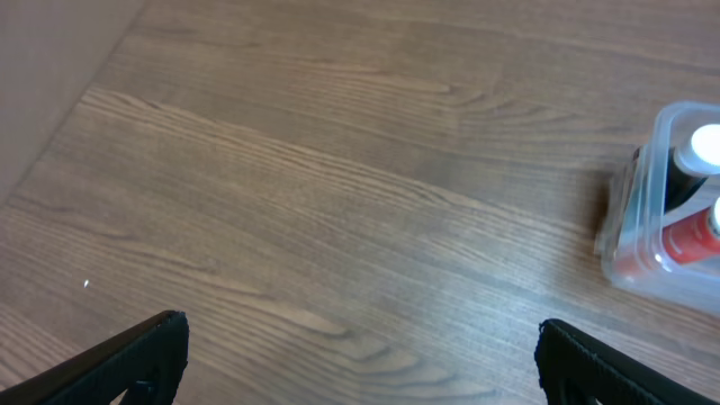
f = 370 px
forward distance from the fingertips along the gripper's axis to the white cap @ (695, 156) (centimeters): 15.4
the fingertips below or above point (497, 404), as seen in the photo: above
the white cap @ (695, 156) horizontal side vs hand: right
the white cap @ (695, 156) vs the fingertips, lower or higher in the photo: higher
